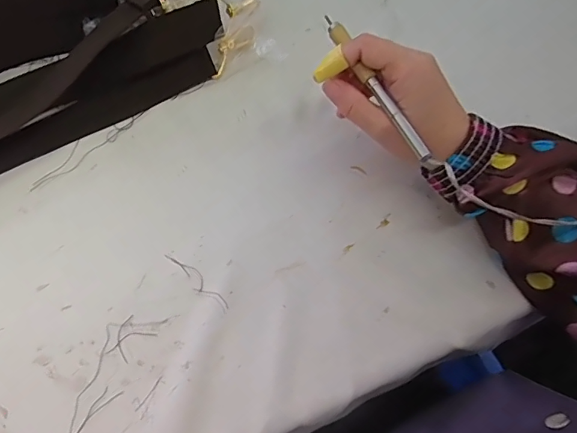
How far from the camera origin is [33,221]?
1.117 feet

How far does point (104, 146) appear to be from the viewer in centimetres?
37.9

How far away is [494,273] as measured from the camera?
383 millimetres

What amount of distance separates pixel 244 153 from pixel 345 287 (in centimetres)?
14.1

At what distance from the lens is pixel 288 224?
1.241 feet

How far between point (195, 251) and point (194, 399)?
0.110 metres

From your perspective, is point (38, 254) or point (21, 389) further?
point (38, 254)

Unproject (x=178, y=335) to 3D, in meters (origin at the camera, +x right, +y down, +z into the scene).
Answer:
(-0.081, 0.087, 0.326)

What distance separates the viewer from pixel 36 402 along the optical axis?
0.952 ft

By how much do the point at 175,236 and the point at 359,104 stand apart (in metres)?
0.171

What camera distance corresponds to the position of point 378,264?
1.227ft

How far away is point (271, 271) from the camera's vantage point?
1.172 ft

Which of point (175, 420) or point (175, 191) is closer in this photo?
point (175, 420)

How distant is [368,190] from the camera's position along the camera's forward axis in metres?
0.401

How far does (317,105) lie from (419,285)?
0.175 metres

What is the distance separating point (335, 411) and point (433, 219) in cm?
17.4

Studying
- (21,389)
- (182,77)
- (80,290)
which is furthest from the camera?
(182,77)

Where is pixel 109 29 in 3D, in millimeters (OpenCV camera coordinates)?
(-159, -165, 393)

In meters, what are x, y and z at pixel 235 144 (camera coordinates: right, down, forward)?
(-0.049, -0.063, 0.405)

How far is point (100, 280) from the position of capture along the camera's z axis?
333 millimetres

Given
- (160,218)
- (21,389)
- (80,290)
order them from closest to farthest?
(21,389), (80,290), (160,218)

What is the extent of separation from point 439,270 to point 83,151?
30.3cm

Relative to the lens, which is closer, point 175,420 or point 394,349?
point 175,420
